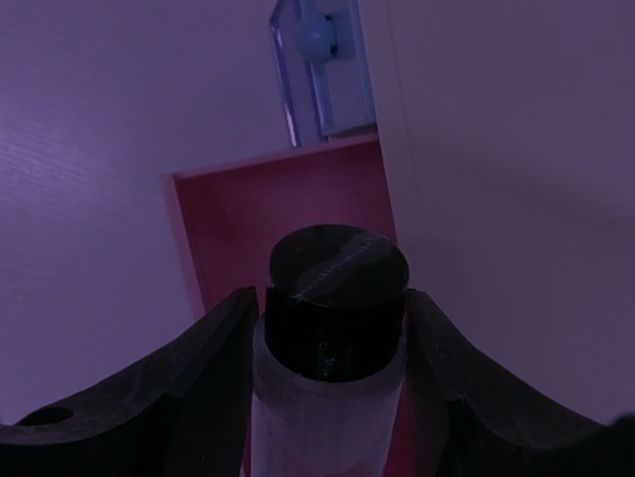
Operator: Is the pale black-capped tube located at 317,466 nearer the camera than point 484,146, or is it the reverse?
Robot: The pale black-capped tube located at 317,466
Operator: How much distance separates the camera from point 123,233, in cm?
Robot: 35 cm
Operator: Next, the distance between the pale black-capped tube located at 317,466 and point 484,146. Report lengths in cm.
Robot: 13 cm
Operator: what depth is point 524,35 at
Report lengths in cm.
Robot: 22 cm
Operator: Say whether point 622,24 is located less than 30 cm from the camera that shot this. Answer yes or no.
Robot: Yes
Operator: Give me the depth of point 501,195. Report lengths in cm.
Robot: 22 cm
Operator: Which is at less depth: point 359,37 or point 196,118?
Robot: Point 359,37
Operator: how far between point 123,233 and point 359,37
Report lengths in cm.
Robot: 20 cm
